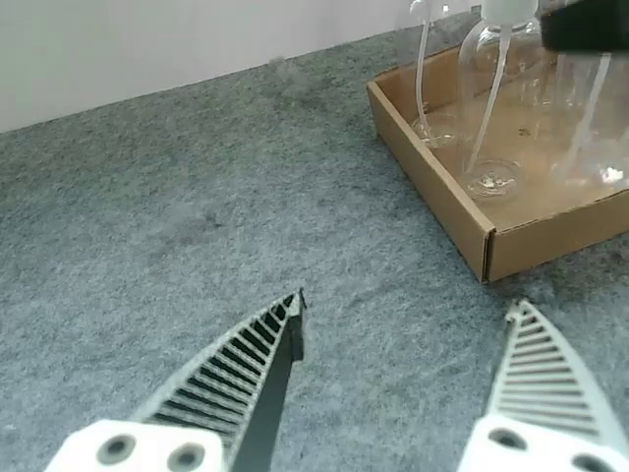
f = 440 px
Operator: How far is point x=568, y=111 from me, looking through this camera, in cm?
Robot: 29.1 centimeters.
Operator: Would you say the grey table seen at x=177, y=197 is behind the cardboard box seen at x=437, y=191, depth-wise, from the camera's view? Answer yes or no.
Robot: Yes.
Operator: Estimate depth: point x=267, y=138. Measure in cm.
Robot: 35.0 centimeters.
